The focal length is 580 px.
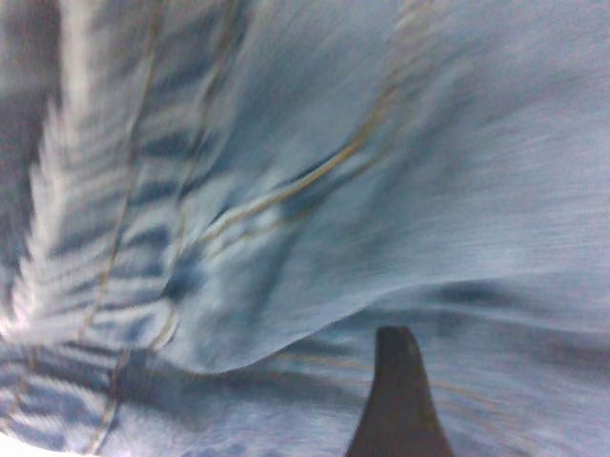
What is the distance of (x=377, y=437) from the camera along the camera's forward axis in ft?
0.280

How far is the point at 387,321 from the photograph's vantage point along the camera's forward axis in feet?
0.626

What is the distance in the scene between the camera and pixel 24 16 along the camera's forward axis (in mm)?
169
